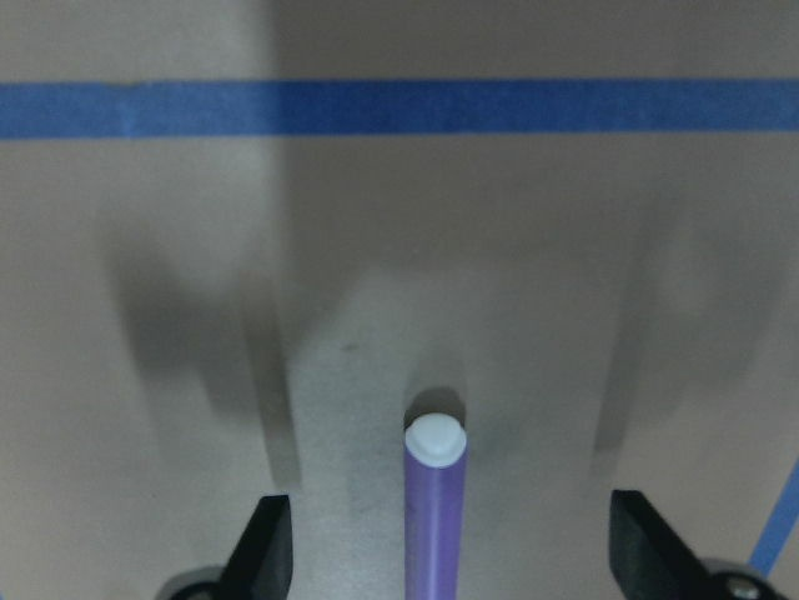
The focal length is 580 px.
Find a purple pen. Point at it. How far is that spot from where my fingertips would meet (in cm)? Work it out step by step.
Where the fingertips would meet: at (447, 509), depth ≈ 16.0 cm
Purple pen: at (433, 436), depth ≈ 14.3 cm
Ahead = object depth − fingertip depth = 14.3 − 16.0 = -1.7 cm
Right of the fingertips ≈ -0.5 cm
Down from the fingertips ≈ -2.4 cm
Straight-line distance = √(ahead² + right² + down²) = √((-1.7)² + (-0.5)² + (-2.4)²) = 3.0 cm
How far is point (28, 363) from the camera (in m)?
0.131
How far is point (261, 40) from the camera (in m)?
0.101
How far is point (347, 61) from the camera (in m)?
0.104
